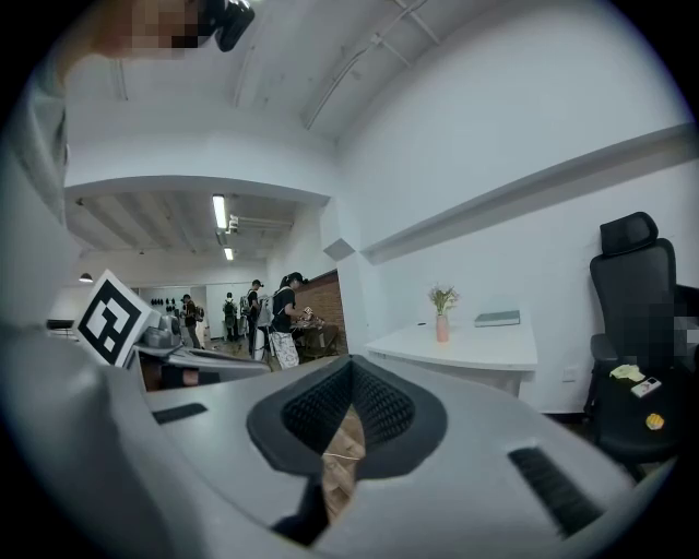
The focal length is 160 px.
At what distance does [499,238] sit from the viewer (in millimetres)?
789

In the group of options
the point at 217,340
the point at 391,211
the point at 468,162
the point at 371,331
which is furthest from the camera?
the point at 217,340

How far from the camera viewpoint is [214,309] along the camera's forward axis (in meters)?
4.727

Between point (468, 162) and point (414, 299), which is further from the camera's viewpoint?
point (414, 299)

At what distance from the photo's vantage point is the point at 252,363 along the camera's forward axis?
14.9 centimetres

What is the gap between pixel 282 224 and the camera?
3.671 metres

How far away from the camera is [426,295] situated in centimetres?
123.9

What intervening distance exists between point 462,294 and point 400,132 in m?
1.413

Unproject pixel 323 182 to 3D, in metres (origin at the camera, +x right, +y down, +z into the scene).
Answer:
(-0.300, -1.053, 1.704)

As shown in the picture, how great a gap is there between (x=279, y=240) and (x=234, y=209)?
1.799m

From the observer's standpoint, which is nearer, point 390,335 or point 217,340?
point 390,335

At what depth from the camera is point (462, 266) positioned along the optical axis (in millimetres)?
999

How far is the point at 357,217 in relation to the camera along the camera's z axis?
1660 mm

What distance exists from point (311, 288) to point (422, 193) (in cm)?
256.0

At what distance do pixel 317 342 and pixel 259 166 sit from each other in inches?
96.74

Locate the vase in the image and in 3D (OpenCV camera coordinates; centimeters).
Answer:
[442,329], at (45.3, 26.3, 72.2)

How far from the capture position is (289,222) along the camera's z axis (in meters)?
3.718

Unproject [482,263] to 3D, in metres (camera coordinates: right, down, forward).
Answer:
(0.850, -0.077, 0.891)
